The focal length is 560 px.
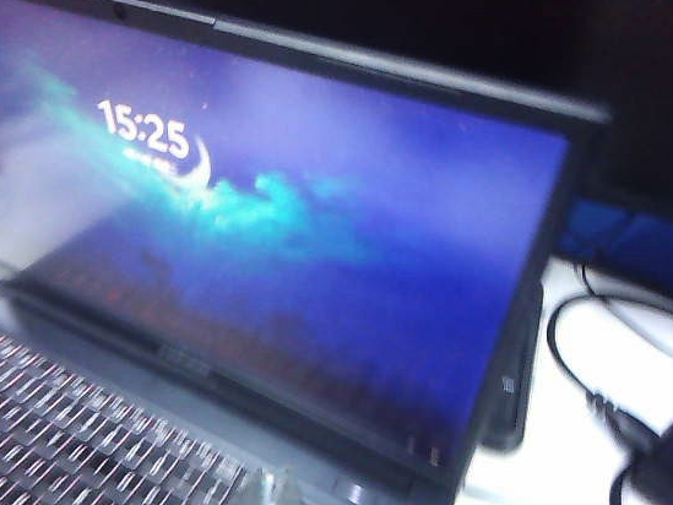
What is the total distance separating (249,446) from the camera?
323mm

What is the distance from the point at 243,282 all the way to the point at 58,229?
0.133 metres

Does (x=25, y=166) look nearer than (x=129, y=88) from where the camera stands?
No

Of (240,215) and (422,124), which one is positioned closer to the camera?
(422,124)

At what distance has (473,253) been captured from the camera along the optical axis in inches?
7.88

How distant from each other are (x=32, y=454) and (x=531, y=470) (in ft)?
0.967

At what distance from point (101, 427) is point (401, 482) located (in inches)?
6.98

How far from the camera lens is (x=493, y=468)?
0.347m

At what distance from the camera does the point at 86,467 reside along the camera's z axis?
12.07 inches

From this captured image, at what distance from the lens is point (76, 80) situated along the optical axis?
0.244m

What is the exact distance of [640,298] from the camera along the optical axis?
0.486m

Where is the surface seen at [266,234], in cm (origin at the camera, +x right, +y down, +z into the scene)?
(-3.1, -0.8, 24.5)

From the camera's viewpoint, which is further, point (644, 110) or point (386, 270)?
point (644, 110)

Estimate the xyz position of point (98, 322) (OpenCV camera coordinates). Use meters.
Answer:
(-0.159, 0.047, 0.370)

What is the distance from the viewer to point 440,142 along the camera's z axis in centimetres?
18.1

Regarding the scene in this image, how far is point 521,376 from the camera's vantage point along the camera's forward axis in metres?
0.378

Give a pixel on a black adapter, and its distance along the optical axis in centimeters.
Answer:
[667,465], 32.5 centimeters

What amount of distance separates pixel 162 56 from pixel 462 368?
0.573 feet
